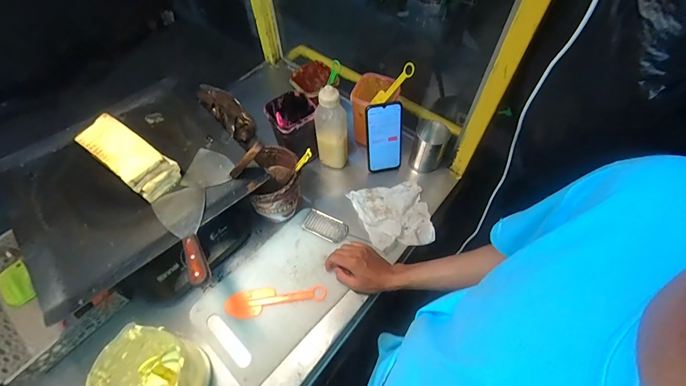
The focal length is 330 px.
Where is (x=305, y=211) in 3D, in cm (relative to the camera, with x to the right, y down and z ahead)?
(-8.4, 4.2, 74.4)

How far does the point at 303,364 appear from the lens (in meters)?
0.602

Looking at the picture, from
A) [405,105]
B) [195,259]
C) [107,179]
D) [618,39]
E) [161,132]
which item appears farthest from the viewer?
[405,105]

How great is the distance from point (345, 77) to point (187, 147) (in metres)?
0.545

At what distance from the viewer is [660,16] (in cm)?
34.7

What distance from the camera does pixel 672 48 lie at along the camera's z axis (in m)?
0.351

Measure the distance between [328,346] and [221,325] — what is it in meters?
0.205

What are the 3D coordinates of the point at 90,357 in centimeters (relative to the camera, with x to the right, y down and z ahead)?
(-47.3, 30.8, 62.5)

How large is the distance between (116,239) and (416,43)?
1516 millimetres

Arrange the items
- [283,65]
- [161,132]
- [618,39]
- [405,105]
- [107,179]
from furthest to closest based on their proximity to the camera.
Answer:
1. [283,65]
2. [405,105]
3. [161,132]
4. [107,179]
5. [618,39]

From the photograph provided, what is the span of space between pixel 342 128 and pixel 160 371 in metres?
0.519

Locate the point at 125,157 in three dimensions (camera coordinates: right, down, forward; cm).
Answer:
(-38.5, -6.3, 58.8)

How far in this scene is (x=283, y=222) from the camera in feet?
2.408

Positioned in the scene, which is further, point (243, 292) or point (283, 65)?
point (283, 65)

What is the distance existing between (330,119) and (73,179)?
19.41 inches

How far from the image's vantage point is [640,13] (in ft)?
1.159

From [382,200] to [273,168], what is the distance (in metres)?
0.254

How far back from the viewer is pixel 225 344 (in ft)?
2.007

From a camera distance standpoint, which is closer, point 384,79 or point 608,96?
point 608,96

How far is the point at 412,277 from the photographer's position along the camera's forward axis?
1.978ft

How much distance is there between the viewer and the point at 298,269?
68.4cm

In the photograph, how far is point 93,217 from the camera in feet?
1.949

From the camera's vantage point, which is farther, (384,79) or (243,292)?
(384,79)
